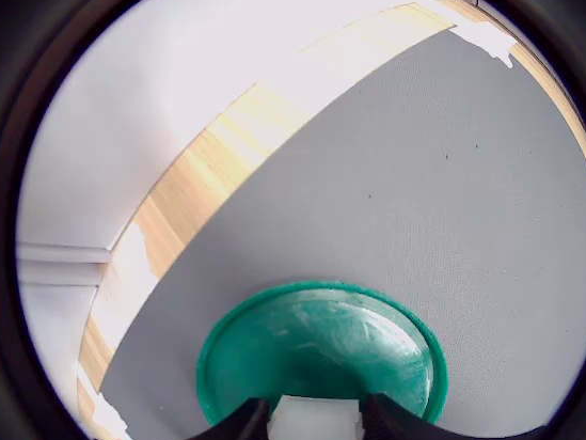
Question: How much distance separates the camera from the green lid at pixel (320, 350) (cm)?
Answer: approximately 8.5 centimetres

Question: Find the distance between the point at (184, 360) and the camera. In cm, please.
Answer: approximately 9.6 centimetres

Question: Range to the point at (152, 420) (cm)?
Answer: approximately 9.4 centimetres

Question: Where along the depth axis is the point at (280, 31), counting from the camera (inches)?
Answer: approximately 3.6 inches

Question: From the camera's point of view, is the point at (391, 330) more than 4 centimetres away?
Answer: yep

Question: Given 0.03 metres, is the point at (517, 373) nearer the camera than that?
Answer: nope

